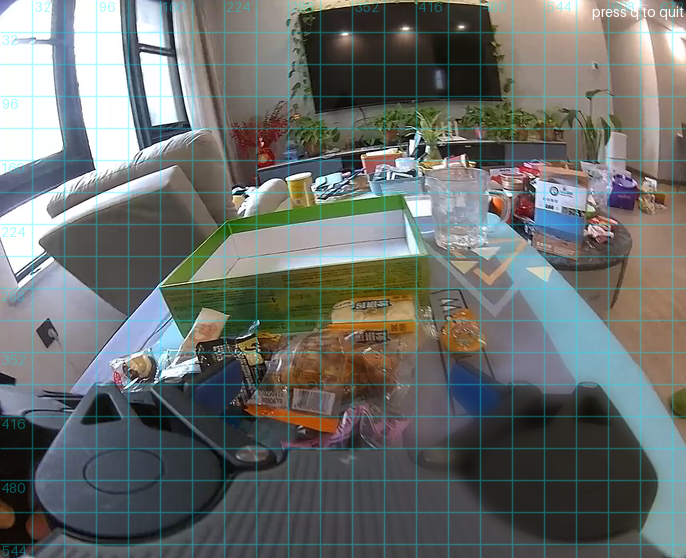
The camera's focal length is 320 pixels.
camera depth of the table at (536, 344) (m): 0.24
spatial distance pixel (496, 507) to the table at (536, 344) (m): 0.24
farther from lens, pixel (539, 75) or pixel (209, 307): pixel (539, 75)
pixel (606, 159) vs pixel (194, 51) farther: pixel (606, 159)
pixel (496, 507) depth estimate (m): 0.04
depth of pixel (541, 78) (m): 1.97
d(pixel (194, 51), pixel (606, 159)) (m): 3.62
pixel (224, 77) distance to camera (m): 2.11
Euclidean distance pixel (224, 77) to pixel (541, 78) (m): 2.75
